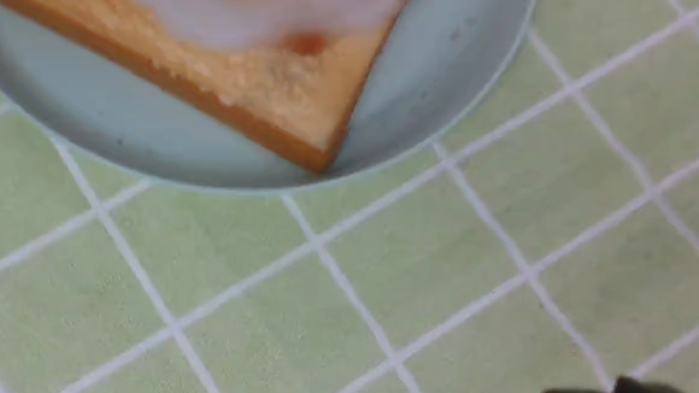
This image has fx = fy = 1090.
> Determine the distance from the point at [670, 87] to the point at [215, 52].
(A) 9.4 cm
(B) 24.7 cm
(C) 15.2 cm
(C) 15.2 cm
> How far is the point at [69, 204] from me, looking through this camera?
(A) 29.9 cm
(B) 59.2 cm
(A) 29.9 cm
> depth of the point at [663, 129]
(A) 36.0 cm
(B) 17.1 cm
(A) 36.0 cm
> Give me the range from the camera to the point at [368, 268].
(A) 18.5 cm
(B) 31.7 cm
(B) 31.7 cm
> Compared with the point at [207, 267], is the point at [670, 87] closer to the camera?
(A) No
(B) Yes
(A) No
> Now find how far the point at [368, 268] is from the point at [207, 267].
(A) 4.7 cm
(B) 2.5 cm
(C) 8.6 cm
(A) 4.7 cm
